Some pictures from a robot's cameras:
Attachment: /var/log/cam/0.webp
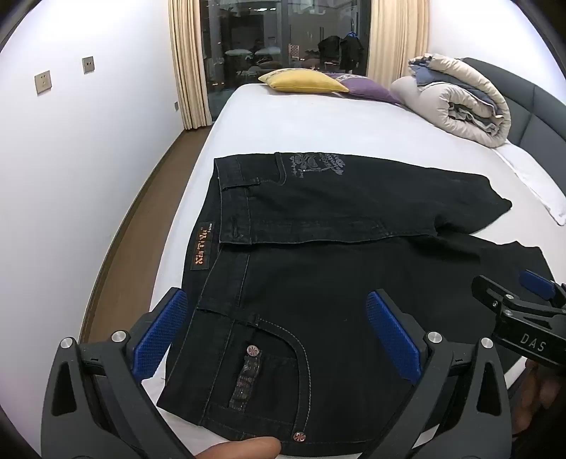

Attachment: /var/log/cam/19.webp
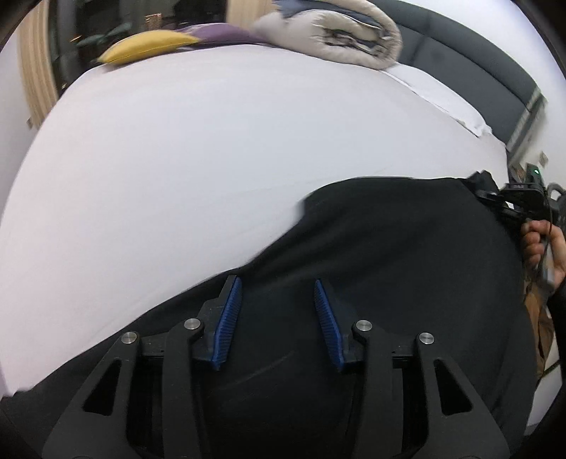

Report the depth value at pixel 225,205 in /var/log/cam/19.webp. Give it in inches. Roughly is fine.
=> I'd estimate 6 inches.
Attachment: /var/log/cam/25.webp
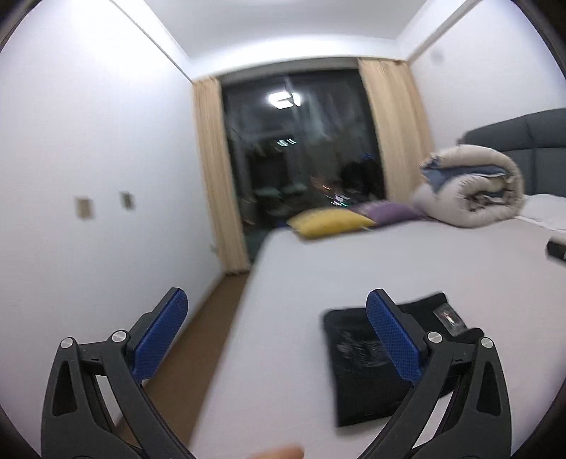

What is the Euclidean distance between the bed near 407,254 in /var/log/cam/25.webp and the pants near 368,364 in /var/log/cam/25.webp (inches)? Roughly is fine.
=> Around 24 inches, point to point.
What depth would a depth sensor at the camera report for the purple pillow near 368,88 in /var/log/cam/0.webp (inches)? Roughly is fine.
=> 35 inches from the camera.
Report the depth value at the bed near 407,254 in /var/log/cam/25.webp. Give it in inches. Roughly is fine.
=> 30 inches from the camera.
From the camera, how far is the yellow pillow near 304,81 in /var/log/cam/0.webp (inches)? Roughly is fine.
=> I'd say 33 inches.
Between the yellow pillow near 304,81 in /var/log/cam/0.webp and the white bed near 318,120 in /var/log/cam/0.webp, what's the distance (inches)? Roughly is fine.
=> Approximately 18 inches.
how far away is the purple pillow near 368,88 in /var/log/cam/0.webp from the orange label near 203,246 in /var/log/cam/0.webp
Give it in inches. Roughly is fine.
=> 45 inches
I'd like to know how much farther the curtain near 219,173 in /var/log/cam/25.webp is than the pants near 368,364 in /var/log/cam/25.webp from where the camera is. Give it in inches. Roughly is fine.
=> 87 inches, approximately.
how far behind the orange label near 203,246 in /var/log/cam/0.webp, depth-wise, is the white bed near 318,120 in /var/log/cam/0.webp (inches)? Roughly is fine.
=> About 14 inches.
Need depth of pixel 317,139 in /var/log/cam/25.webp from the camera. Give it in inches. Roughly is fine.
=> Its depth is about 116 inches.
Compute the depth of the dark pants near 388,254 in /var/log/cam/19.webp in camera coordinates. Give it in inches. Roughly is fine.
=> Estimated at 6 inches.
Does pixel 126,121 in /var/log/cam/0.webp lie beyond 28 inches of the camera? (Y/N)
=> Y
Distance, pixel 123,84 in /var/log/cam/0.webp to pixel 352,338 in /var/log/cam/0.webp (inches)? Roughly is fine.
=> 63 inches or so.
